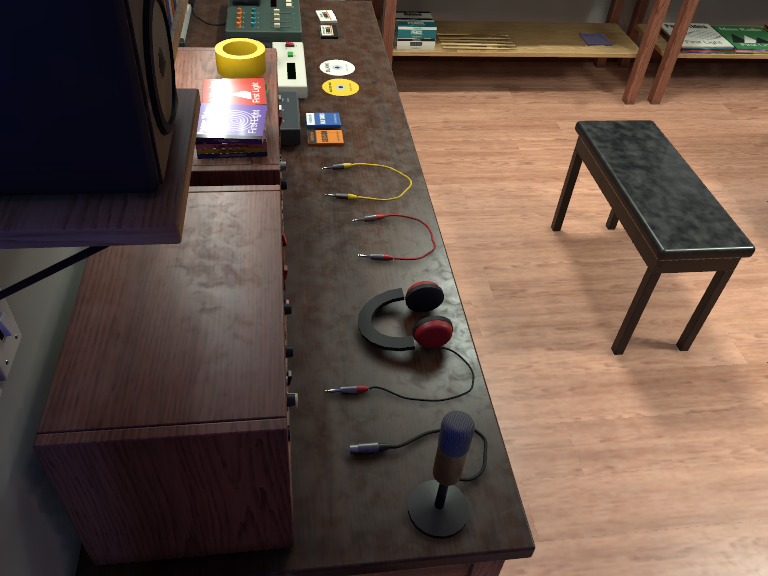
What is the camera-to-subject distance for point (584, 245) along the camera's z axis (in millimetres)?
2810

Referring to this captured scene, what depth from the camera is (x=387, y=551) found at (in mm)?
1036

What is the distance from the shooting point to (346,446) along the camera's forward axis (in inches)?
46.03

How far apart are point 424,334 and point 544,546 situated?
2.895 feet

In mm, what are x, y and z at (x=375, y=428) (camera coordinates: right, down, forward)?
(-15, 253, 1201)

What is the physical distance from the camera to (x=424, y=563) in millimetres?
1041

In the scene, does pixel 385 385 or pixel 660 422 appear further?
pixel 660 422

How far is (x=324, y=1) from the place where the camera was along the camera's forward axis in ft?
8.74

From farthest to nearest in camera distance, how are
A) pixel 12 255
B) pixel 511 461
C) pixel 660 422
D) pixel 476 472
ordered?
pixel 660 422
pixel 511 461
pixel 476 472
pixel 12 255

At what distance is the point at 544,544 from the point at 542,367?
0.64 m

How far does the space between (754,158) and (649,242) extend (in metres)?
1.82

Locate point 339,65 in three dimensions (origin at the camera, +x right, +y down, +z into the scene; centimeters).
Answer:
(-15.0, -75.1, 225.3)

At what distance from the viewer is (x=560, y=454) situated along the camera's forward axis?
204.7 centimetres

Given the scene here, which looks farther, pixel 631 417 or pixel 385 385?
pixel 631 417

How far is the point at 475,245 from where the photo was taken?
2.76 meters

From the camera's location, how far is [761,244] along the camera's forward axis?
289.6 cm

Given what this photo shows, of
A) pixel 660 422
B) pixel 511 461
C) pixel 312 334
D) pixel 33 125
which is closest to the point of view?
pixel 33 125

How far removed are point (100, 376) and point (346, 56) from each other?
5.688 ft

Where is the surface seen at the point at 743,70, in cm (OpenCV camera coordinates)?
(227.1, -137.4, 421.8)

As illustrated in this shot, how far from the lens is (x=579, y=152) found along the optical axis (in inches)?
101.43

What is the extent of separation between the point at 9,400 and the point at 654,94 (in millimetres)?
3754

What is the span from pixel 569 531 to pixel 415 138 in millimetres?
2095

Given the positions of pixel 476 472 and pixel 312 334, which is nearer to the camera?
pixel 476 472
